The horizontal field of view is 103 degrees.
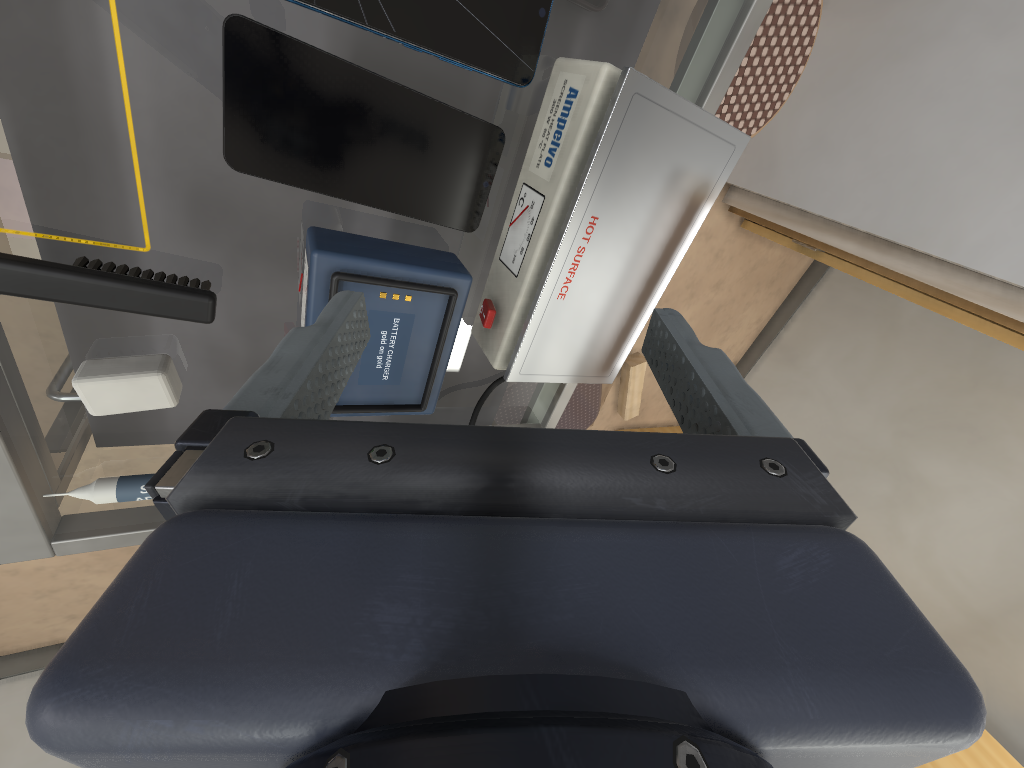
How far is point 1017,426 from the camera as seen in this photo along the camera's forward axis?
1.444 metres

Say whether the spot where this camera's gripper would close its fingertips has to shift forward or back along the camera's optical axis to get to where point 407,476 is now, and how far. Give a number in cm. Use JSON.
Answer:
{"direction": "back", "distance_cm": 9.4}

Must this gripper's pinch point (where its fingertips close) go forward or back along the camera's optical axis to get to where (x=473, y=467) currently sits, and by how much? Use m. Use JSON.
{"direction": "back", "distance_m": 0.092}

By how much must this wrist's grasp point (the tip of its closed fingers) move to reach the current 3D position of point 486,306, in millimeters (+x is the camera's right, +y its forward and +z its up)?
(-19, 147, 34)

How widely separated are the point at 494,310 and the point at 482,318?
0.014 m

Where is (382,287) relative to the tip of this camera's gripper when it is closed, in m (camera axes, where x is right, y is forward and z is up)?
(-0.080, 0.090, 0.035)

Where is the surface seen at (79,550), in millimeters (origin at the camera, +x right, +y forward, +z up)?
(-359, 338, -138)

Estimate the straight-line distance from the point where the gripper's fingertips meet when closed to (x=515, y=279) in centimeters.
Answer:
13.5

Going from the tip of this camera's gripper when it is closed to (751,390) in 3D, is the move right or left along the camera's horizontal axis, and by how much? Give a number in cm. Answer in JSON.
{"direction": "right", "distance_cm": 7.0}

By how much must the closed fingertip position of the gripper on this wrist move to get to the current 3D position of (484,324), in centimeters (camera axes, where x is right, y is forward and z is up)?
(-2.0, 14.7, 2.1)

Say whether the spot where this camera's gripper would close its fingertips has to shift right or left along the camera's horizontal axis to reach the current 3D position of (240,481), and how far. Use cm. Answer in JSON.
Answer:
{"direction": "left", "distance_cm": 4.2}

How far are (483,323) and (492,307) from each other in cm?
1.4

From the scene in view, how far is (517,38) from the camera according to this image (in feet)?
0.775

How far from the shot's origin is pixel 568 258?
26.1 cm

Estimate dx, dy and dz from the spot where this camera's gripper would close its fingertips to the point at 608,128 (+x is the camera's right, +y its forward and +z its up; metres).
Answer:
(0.053, 0.057, 0.113)

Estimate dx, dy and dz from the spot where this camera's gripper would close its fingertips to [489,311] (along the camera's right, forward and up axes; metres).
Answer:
(-0.016, 0.141, 0.029)

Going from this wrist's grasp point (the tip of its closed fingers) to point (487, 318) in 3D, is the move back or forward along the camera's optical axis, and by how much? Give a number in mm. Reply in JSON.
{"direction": "forward", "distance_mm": 144}

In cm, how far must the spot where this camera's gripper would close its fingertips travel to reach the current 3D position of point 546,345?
14.1

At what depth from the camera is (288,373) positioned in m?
0.108

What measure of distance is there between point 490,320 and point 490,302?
0.016 meters
